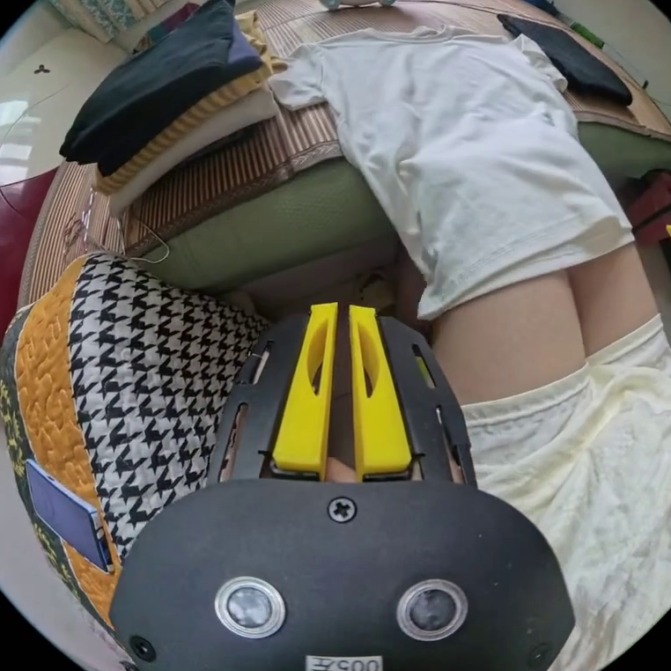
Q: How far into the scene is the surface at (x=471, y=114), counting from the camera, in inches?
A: It's 11.9 in away.
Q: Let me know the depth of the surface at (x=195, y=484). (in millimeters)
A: I'd estimate 292 mm.
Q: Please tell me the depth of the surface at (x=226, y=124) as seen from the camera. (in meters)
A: I'd estimate 0.303 m.
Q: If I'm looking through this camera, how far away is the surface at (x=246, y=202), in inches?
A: Somewhere near 14.8 in.
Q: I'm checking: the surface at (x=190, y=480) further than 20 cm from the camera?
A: Yes.
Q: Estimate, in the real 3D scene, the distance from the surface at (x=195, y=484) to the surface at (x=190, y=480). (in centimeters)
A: About 1.0 cm.
